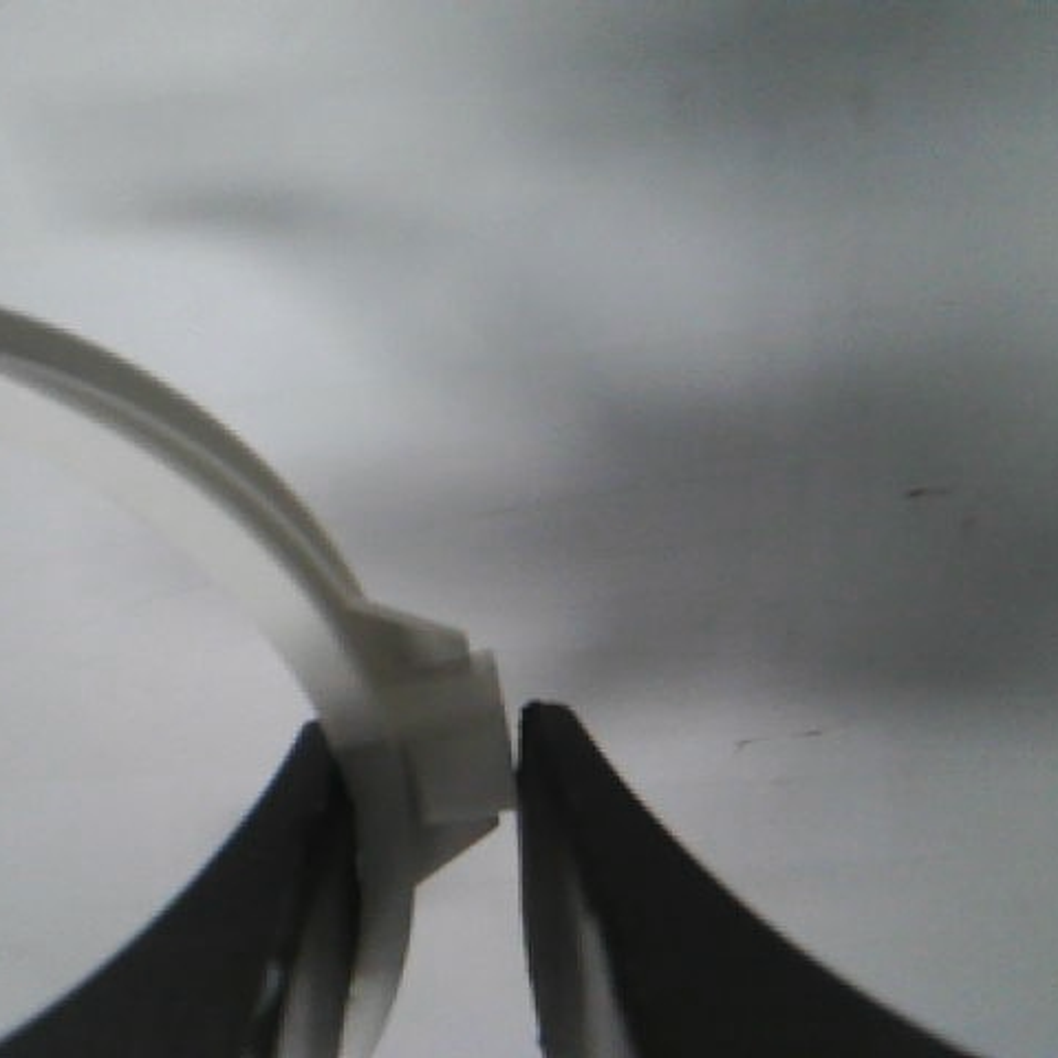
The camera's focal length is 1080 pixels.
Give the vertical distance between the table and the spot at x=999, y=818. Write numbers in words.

Zero centimetres

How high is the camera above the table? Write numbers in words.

Eighteen centimetres

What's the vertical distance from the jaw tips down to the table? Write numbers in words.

Eight centimetres

